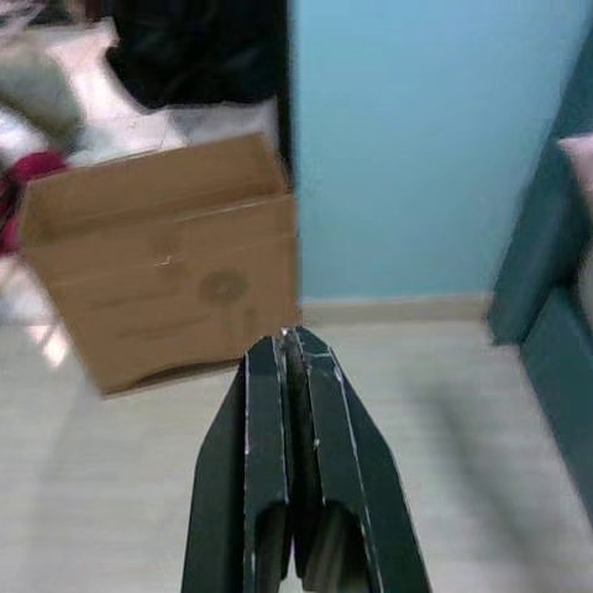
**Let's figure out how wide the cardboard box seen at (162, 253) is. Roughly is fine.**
It's about 402 millimeters across.

